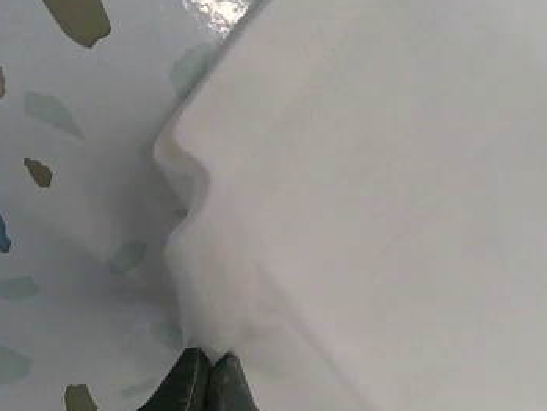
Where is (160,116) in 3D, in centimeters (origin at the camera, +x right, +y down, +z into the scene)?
(-2.7, -2.1, 14.9)

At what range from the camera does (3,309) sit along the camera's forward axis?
0.151m

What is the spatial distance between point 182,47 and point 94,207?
44mm

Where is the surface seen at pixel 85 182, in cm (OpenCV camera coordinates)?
(-4.6, -0.5, 14.8)

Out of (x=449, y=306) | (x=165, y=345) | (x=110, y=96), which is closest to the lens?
(x=110, y=96)

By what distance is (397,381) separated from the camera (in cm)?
19.5

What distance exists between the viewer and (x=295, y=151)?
16.1cm

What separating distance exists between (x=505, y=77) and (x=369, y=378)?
0.318 ft

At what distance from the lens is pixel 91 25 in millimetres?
138

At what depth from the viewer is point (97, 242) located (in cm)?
15.3

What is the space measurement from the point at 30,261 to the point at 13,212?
0.52 inches

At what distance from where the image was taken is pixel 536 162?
0.601 ft

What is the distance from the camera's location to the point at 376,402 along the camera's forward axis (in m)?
0.195

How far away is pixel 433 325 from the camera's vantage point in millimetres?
192

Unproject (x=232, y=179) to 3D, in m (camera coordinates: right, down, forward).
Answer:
(-0.011, -0.006, 0.159)

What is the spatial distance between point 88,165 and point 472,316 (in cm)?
12.7

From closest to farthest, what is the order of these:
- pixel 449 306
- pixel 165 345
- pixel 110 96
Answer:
pixel 110 96 < pixel 165 345 < pixel 449 306

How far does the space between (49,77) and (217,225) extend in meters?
0.054

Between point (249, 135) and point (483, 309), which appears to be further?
point (483, 309)

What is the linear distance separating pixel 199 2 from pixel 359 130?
0.171ft

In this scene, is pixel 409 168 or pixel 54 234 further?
pixel 409 168

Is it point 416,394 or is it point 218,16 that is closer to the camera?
point 218,16

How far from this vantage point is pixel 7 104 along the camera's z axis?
13.8 centimetres
